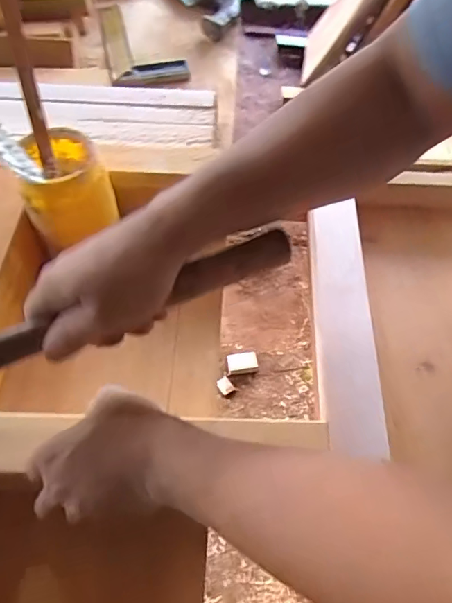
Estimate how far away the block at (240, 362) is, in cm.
147.3
